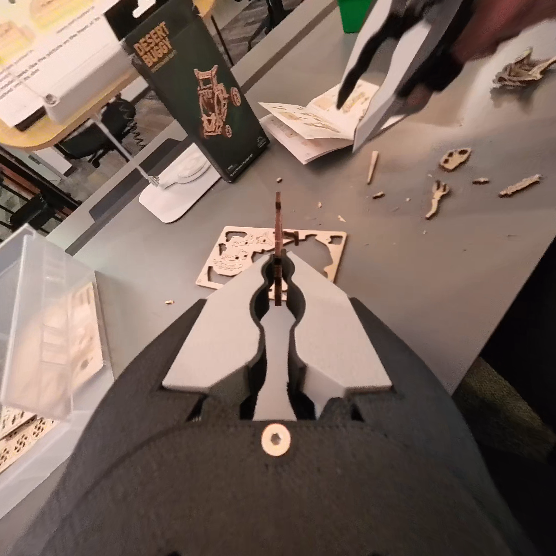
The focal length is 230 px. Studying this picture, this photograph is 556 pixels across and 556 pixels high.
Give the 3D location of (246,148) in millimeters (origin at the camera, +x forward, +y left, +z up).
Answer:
(355, 47, 197)

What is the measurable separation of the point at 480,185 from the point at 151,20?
378 mm

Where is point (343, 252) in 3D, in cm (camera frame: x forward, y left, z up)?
(23.6, -6.7, 2.6)

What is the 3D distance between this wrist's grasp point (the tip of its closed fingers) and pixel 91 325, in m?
0.304

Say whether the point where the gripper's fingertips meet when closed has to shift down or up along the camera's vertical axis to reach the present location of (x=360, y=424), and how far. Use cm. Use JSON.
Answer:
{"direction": "down", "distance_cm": 4.8}

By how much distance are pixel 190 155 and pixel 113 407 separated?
505 mm

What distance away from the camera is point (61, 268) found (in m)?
0.322

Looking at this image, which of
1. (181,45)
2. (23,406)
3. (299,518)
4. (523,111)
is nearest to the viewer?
(299,518)

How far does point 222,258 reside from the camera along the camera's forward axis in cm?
29.2

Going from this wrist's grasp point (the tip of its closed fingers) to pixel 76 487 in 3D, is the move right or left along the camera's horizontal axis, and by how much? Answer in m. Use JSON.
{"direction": "left", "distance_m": 0.040}

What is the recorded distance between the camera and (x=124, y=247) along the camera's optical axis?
1.302 ft

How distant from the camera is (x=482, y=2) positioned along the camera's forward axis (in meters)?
0.165

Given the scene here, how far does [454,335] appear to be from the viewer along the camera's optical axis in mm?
170

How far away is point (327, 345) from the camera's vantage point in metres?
0.075

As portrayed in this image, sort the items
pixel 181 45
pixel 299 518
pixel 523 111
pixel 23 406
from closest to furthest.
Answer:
pixel 299 518, pixel 23 406, pixel 523 111, pixel 181 45

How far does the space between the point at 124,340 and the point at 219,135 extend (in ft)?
0.987

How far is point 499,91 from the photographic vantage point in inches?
10.29

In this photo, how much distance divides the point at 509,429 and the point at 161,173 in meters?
1.040

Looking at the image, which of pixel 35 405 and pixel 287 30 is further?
pixel 287 30

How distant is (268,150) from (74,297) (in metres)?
0.351

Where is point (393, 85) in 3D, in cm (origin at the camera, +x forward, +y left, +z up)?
(19.8, -9.8, 16.3)

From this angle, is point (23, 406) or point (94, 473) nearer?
point (94, 473)

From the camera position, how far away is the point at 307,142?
1.010ft

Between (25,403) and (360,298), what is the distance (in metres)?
0.270

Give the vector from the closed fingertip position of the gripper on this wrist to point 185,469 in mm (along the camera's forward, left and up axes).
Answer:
(-107, 18, -52)

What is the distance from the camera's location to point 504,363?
23.0cm

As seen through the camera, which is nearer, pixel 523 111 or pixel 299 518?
pixel 299 518
